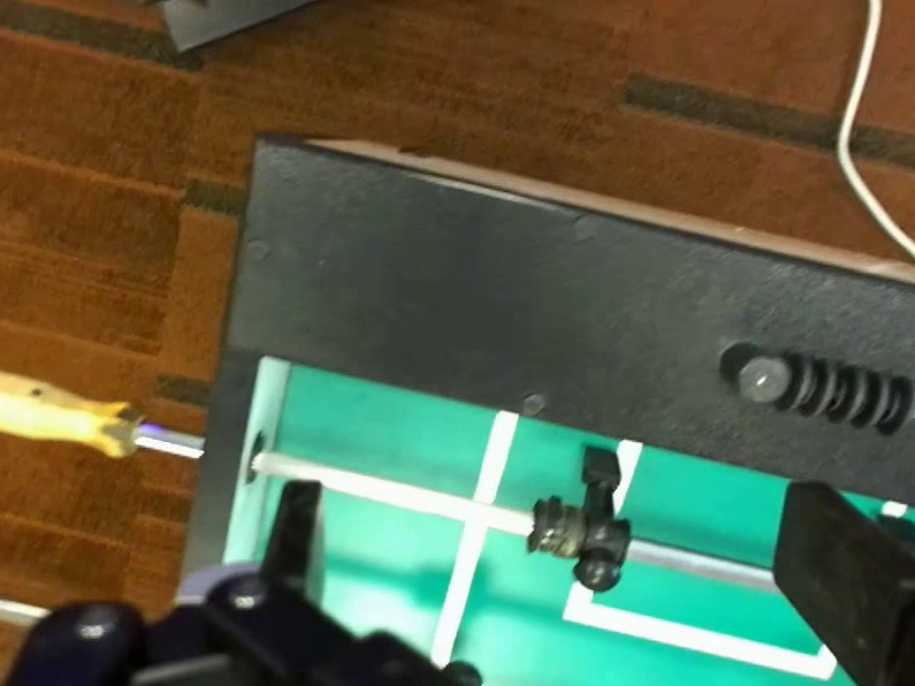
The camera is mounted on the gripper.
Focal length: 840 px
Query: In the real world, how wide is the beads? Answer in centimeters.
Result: 2.9 cm
